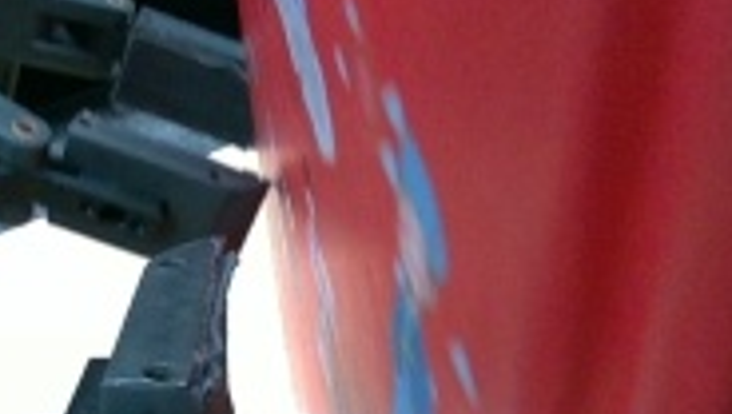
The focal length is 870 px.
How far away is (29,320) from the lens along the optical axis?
376mm

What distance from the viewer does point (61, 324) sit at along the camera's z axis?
37.4 cm

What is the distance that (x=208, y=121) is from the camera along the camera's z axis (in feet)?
0.719

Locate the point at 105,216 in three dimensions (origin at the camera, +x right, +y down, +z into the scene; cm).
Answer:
(-5.1, 0.2, 16.5)

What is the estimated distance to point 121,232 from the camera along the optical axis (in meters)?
0.166

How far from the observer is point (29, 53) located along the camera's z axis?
20.4cm

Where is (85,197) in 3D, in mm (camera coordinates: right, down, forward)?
(-54, -2, 161)

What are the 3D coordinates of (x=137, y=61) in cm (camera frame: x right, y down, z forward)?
(-5.6, -3.6, 21.0)

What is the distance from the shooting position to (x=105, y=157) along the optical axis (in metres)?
0.160

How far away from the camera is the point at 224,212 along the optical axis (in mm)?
168

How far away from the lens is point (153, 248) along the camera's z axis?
17.1 centimetres

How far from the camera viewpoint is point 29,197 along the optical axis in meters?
0.158
